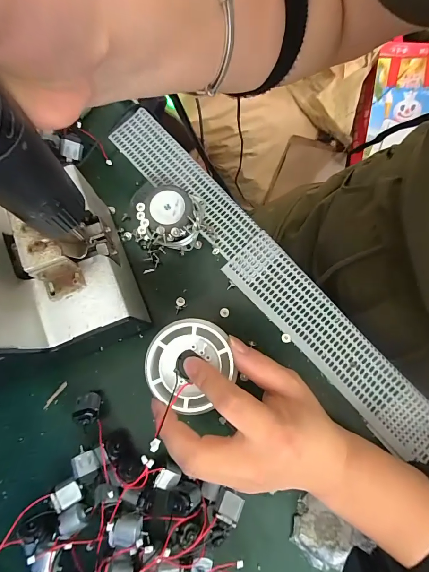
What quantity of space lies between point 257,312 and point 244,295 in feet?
0.06

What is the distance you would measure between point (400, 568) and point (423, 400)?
4.72 inches

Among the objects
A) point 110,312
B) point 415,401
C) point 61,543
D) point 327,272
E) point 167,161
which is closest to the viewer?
point 110,312

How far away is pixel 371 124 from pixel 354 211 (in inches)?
25.39

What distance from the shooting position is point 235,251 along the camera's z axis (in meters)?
0.29

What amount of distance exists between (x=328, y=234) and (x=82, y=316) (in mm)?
298

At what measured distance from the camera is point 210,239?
295 millimetres

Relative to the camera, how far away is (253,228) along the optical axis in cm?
29.4

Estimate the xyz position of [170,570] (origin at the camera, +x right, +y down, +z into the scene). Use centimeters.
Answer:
(-3.1, 20.2, 21.9)

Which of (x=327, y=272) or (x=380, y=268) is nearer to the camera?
(x=380, y=268)

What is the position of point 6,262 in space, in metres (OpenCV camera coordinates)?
(-0.131, -0.015, 0.195)

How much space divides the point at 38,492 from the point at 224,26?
351 millimetres

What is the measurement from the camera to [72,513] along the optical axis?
240 millimetres

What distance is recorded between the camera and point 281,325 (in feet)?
0.92

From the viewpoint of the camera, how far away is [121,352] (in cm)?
27.8

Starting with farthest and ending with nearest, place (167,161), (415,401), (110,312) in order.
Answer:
(167,161) → (415,401) → (110,312)

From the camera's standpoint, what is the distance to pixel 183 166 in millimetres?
308

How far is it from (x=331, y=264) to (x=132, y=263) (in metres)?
0.23

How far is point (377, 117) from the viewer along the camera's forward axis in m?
0.82

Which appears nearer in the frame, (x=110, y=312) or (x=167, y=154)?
(x=110, y=312)

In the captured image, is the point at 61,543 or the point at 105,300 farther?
the point at 61,543

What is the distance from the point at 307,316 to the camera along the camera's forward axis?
0.920 ft

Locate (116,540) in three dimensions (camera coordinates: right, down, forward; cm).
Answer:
(-7.1, 18.4, 22.3)
